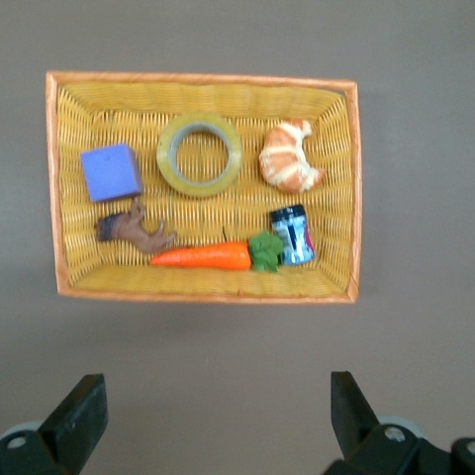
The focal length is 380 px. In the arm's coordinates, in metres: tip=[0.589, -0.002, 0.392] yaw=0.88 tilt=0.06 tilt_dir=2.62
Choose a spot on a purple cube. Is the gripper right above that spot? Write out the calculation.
Purple cube: pixel (111, 167)
Spot straight below the gripper: (236, 266)
Gap right in the image ≈ -0.157 m
Gap up in the image ≈ 0.131 m
Image right, in the arm's axes = (cos(yaw), sin(yaw)) = (cos(0.88), sin(0.88)) = (0.637, 0.771)
Image up, in the arm's axes = (-sin(yaw), cos(yaw)) = (-0.771, 0.637)
Move = gap right · image right + gap up · image up = -0.157 · (0.637, 0.771) + 0.131 · (-0.771, 0.637) = (-0.201, -0.038) m
New position = tip + move = (0.589, -0.002) + (-0.201, -0.038) = (0.388, -0.040) m
Distance to move = √((-0.201)² + (-0.038)²) = 0.205 m
Lined up (within 0.02 m)? 0.205 ≥ 0.02, so no
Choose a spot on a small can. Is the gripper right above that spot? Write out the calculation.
Small can: pixel (289, 225)
Spot straight below the gripper: (236, 266)
Gap right in the image ≈ 0.071 m
Gap up in the image ≈ 0.056 m
Image right, in the arm's axes = (cos(yaw), sin(yaw)) = (cos(0.88), sin(0.88)) = (0.637, 0.771)
Image up, in the arm's axes = (-sin(yaw), cos(yaw)) = (-0.771, 0.637)
Move = gap right · image right + gap up · image up = 0.071 · (0.637, 0.771) + 0.056 · (-0.771, 0.637) = (0.002, 0.090) m
New position = tip + move = (0.589, -0.002) + (0.002, 0.090) = (0.591, 0.088) m
Distance to move = √(0.002² + 0.090²) = 0.090 m
Lined up (within 0.02 m)? 0.090 ≥ 0.02, so no
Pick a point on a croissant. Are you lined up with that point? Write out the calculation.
Croissant: pixel (285, 168)
Spot straight below the gripper: (236, 266)
Gap right in the image ≈ 0.066 m
Gap up in the image ≈ 0.129 m
Image right, in the arm's axes = (cos(yaw), sin(yaw)) = (cos(0.88), sin(0.88)) = (0.637, 0.771)
Image up, in the arm's axes = (-sin(yaw), cos(yaw)) = (-0.771, 0.637)
Move = gap right · image right + gap up · image up = 0.066 · (0.637, 0.771) + 0.129 · (-0.771, 0.637) = (-0.057, 0.133) m
New position = tip + move = (0.589, -0.002) + (-0.057, 0.133) = (0.532, 0.131) m
Distance to move = √((-0.057)² + 0.133²) = 0.145 m
Lined up (within 0.02 m)? 0.145 ≥ 0.02, so no
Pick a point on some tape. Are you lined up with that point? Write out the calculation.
Tape: pixel (193, 123)
Spot straight below the gripper: (236, 266)
Gap right in the image ≈ -0.054 m
Gap up in the image ≈ 0.189 m
Image right, in the arm's axes = (cos(yaw), sin(yaw)) = (cos(0.88), sin(0.88)) = (0.637, 0.771)
Image up, in the arm's axes = (-sin(yaw), cos(yaw)) = (-0.771, 0.637)
Move = gap right · image right + gap up · image up = -0.054 · (0.637, 0.771) + 0.189 · (-0.771, 0.637) = (-0.180, 0.079) m
New position = tip + move = (0.589, -0.002) + (-0.180, 0.079) = (0.409, 0.077) m
Distance to move = √((-0.180)² + 0.079²) = 0.197 m
Lined up (within 0.02 m)? 0.197 ≥ 0.02, so no
